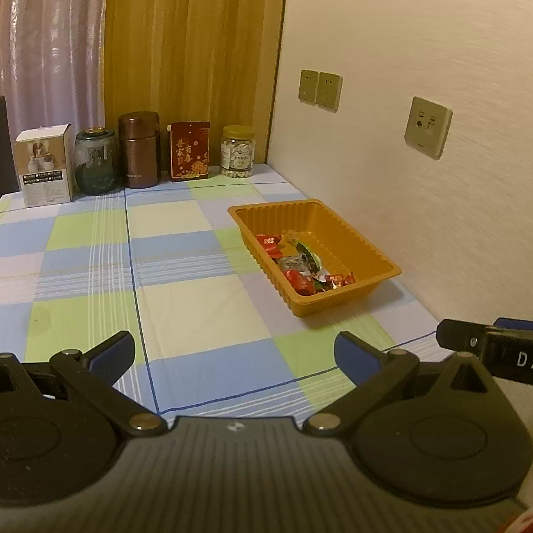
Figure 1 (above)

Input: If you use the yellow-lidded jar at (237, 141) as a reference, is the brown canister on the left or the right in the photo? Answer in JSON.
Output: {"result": "left"}
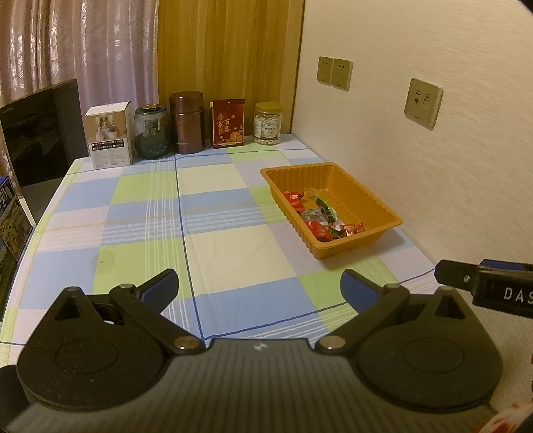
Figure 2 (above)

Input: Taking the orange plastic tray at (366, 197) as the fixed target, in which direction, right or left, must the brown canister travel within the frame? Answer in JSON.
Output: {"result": "right"}
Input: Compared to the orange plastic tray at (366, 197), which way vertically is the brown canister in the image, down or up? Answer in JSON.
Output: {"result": "up"}
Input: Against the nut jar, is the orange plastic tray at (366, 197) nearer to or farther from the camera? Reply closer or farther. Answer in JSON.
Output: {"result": "closer"}
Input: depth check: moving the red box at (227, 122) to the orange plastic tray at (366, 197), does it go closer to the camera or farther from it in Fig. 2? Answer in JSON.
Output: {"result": "closer"}
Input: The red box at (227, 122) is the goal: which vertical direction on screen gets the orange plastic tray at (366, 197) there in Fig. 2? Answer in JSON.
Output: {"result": "up"}
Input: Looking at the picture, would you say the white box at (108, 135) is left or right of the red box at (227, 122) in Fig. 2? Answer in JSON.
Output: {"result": "left"}
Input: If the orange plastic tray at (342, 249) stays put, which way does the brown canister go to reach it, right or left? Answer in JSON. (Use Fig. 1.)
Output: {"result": "right"}
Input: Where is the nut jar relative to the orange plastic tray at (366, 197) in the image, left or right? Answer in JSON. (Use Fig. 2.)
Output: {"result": "left"}
